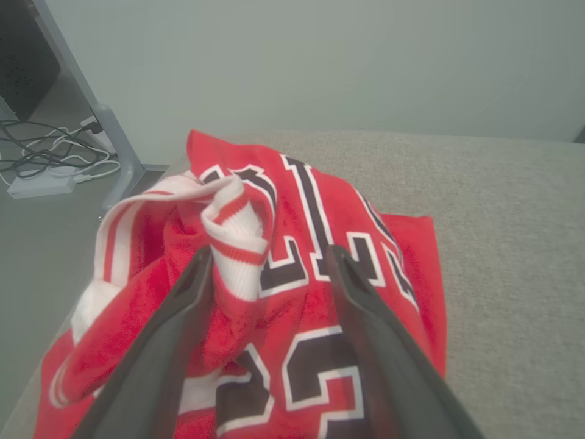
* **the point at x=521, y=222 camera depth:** 20.3 centimetres
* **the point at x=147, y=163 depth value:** 69.3 centimetres
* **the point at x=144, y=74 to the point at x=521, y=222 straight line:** 58.6 centimetres
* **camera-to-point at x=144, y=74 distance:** 51.4 centimetres
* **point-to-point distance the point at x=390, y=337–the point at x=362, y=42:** 47.6 centimetres
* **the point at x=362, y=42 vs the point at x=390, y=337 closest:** the point at x=390, y=337
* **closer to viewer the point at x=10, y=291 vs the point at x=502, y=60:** the point at x=502, y=60
